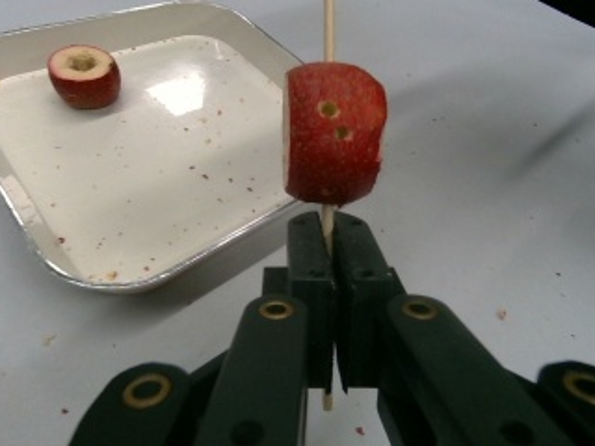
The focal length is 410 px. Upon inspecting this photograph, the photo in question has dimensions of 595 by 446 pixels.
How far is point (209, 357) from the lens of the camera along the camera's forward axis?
0.130m

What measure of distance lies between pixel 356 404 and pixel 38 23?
254 millimetres

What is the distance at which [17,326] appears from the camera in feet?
0.404

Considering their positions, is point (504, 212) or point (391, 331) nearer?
point (391, 331)

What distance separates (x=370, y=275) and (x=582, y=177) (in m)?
0.218

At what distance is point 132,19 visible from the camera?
0.213 metres

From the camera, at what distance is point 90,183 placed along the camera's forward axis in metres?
0.158

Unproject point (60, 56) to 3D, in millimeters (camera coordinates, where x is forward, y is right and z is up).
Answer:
(173, -104, 73)

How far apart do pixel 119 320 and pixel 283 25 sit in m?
0.224

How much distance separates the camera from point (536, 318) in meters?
0.166

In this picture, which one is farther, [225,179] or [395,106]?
[395,106]

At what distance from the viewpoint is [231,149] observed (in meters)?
0.185

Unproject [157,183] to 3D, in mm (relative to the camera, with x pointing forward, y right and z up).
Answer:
(165, -58, 16)

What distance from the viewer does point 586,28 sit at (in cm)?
37.6

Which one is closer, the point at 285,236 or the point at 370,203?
the point at 285,236

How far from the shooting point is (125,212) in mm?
153

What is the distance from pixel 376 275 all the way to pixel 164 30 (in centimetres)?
21.3

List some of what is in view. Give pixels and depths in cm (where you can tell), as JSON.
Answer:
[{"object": "tray", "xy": [158, 186], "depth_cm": 16.3}, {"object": "thin wooden skewer", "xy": [328, 28]}]
